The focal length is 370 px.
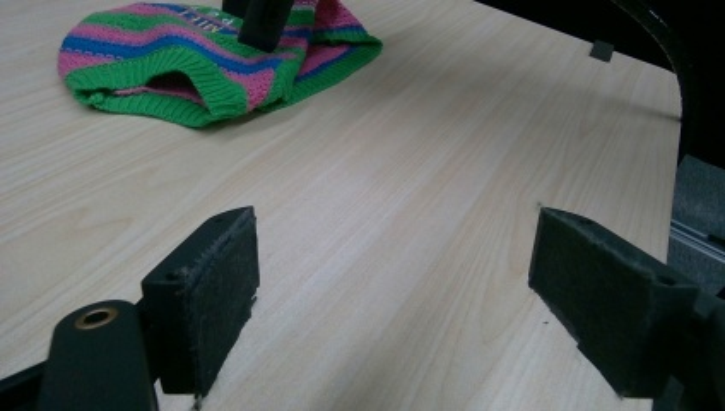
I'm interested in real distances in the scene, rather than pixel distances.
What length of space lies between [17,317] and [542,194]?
0.269 m

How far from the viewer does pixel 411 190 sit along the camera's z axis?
21.9cm

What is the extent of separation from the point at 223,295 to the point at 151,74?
218mm

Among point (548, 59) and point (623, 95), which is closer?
point (623, 95)

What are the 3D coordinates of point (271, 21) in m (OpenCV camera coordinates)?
(-0.056, -0.114, 0.230)

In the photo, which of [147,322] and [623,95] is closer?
[147,322]

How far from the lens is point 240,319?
86 millimetres

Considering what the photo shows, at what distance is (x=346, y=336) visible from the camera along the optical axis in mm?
156

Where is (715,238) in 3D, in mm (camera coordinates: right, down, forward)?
(1047, 100, 1085)

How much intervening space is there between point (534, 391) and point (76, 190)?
236 mm

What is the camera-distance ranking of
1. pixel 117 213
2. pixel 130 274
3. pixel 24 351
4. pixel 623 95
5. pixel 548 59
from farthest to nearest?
pixel 548 59
pixel 623 95
pixel 117 213
pixel 130 274
pixel 24 351

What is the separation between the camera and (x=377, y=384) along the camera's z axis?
0.145m

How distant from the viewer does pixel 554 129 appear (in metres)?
0.284

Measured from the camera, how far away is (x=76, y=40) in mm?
246

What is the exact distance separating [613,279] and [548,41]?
16.13 inches

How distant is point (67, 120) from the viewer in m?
0.222

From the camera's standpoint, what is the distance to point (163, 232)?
180 mm
